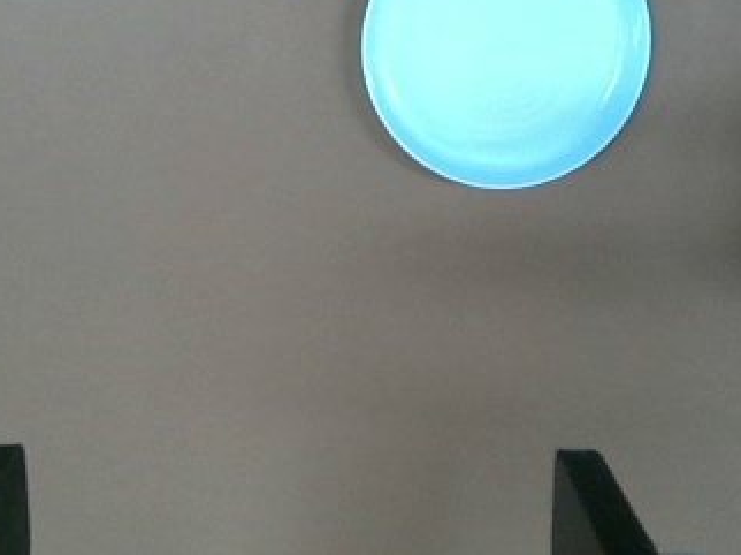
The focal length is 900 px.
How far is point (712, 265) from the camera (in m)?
0.618
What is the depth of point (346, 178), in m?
0.607
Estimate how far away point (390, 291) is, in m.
0.621
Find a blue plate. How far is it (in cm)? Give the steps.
Location: (509, 14)
Edges: (362, 43), (650, 43)
Size in the image = 650 - 362 = 288 px
Physical size ~ 18.6 cm
Depth = focal length * physical size / size in the image = 900 * 18.6 / 288 = 58.1 cm
